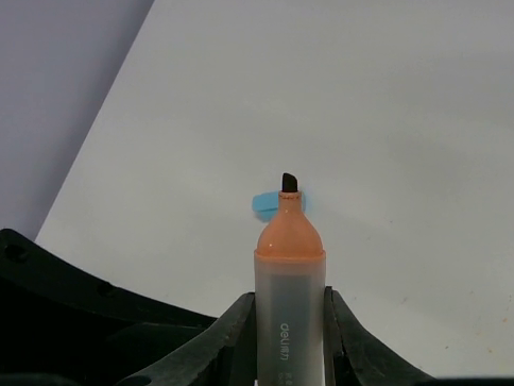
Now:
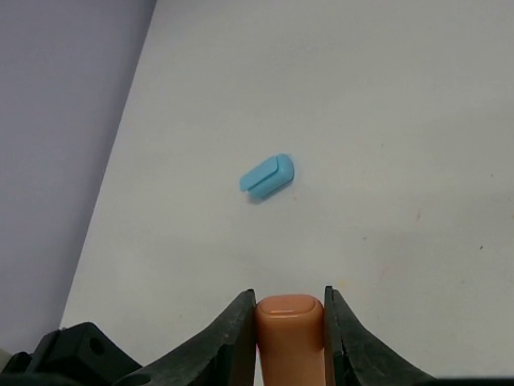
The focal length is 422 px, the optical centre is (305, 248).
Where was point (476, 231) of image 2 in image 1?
[447, 335]
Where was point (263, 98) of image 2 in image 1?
[291, 122]
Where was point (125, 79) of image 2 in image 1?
[139, 14]
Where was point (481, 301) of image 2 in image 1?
out of view
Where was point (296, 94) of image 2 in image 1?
[325, 135]
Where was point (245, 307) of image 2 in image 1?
on the gripper
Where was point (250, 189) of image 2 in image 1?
[259, 211]
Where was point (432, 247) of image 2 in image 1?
[410, 333]
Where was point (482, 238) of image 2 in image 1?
[450, 343]
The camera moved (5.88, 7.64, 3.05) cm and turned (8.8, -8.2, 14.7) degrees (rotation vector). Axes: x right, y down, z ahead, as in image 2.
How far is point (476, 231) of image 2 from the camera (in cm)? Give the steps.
Same point in image 1: (447, 335)
Lens distortion: small
Without the rotation = (447, 335) rotated by (-8.8, 8.2, -14.7) degrees = (554, 361)
Disparity in y = 361 - 231 = 130 px
Pixels from centre = 361 - 248 = 113 px
Depth = (focal length * move down - pixels from centre * move ahead) / disparity = (422 * 7.64 - 113 * 3.05) / 130 = (3224.08 - 344.65) / 130 = 2879.43 / 130 = 22.1 cm
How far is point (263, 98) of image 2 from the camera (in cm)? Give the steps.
Same point in image 1: (291, 122)
Lens distortion: small
Without the rotation = (291, 122) rotated by (-8.8, 8.2, -14.7) degrees = (328, 189)
Disparity in y = 189 - 98 = 91 px
Pixels from centre = 189 - 248 = -59 px
Depth = (focal length * move down - pixels from centre * move ahead) / disparity = (422 * 7.64 - (-59) * 3.05) / 91 = (3224.08 - (-179.95)) / 91 = 3404.03 / 91 = 37.4 cm
